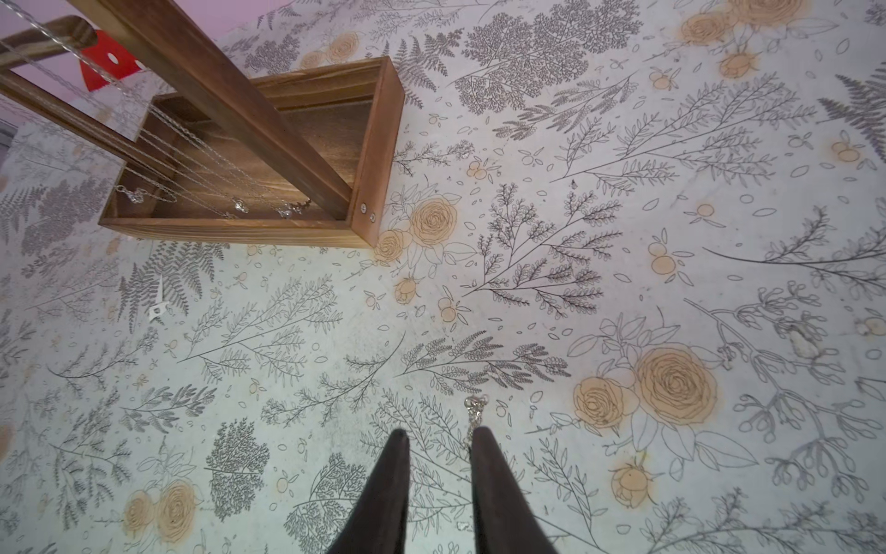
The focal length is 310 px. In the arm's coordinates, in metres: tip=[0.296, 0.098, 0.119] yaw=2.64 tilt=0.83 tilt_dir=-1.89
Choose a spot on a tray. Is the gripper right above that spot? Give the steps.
Tray: pixel (379, 143)
Going straight down, the gripper lands at: (471, 417)
Offset right in the image: about -0.066 m
Offset up in the image: about 0.189 m
Image right, in the arm's axes = (cos(yaw), sin(yaw)) = (cos(2.64), sin(2.64)) = (-0.877, 0.481)
Image up, in the arm's axes = (-sin(yaw), cos(yaw)) = (-0.481, -0.877)
Move = offset right * image right + offset up * image up = -0.066 * (-0.877, 0.481) + 0.189 * (-0.481, -0.877) = (-0.033, -0.197) m
Target = tip + move = (0.296, 0.098) + (-0.033, -0.197) = (0.263, -0.099) m
Length of the move = sqrt((-0.033)^2 + (-0.197)^2) = 0.200 m
Lined up (within 0.02 m)? 0.200 >= 0.02, so no
